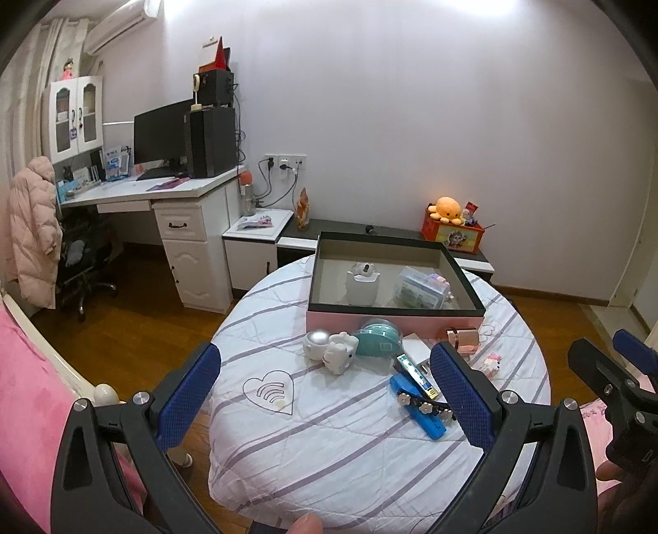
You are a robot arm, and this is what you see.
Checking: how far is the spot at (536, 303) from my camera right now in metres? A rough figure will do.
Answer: 1.5 meters
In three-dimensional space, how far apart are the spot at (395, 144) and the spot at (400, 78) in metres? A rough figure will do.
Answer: 0.4 meters
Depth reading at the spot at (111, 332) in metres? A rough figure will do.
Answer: 1.1 meters
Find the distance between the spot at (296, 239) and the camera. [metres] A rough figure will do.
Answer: 1.3 meters
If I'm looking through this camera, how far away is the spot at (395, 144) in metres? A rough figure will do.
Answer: 1.2 meters
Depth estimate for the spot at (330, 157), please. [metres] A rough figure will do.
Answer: 1.3 meters
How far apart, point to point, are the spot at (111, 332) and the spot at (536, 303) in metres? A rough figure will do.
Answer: 3.1 meters
